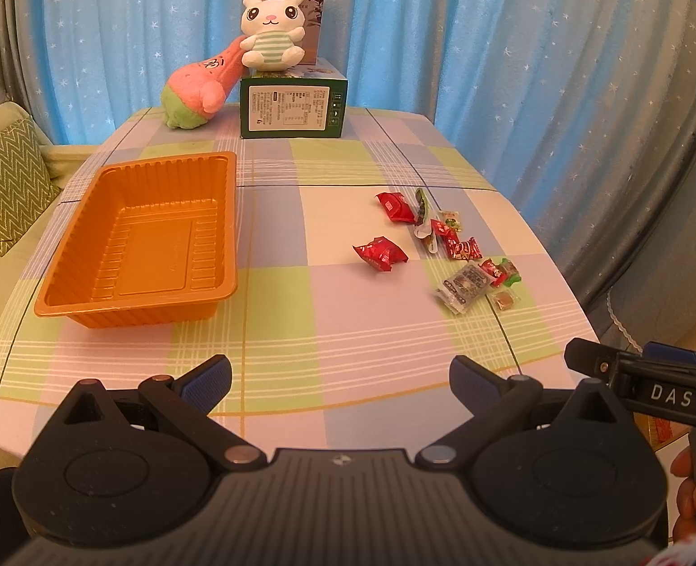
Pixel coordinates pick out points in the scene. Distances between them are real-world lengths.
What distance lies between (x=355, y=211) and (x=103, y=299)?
361mm

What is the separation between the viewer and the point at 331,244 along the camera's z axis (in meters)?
0.427

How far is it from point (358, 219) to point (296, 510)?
0.443 metres

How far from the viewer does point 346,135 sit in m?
0.659

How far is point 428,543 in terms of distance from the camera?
39 mm

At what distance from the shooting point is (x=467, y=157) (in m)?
0.988

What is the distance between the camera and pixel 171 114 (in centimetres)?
56.7

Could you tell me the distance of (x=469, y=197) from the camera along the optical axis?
0.563 meters

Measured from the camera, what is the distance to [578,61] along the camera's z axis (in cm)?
66.5

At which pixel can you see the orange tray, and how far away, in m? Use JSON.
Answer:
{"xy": [139, 244], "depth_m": 0.373}

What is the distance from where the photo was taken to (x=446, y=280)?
38.1 cm

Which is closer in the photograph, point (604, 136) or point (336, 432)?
point (336, 432)

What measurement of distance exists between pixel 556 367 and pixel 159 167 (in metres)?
0.585

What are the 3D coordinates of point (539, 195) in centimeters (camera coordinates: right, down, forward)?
(70.4, -31.6, 105.9)

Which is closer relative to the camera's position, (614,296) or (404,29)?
(404,29)

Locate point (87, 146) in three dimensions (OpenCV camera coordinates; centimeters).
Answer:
(-96.2, -49.9, 88.4)

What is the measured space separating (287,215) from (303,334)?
0.633ft

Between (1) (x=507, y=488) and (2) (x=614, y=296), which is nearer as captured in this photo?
(1) (x=507, y=488)
